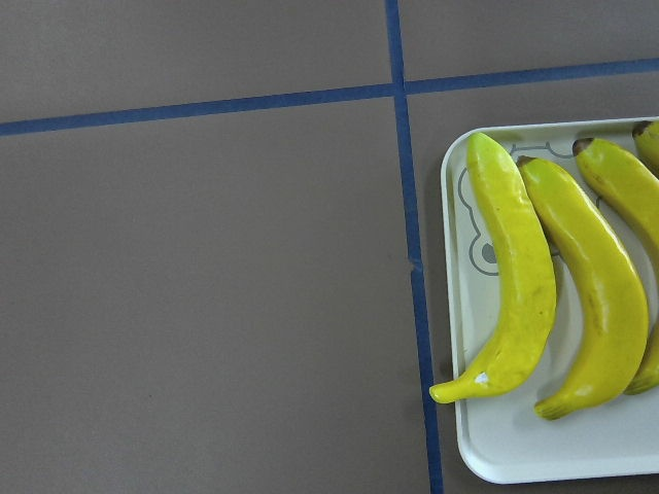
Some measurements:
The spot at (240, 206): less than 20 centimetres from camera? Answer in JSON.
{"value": false}
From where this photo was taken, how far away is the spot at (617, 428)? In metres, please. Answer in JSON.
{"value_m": 0.367}
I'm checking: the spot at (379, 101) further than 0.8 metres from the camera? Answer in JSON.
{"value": false}
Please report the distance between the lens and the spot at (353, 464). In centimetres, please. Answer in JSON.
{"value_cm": 37.1}
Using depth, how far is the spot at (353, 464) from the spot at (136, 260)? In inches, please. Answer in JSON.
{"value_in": 9.1}
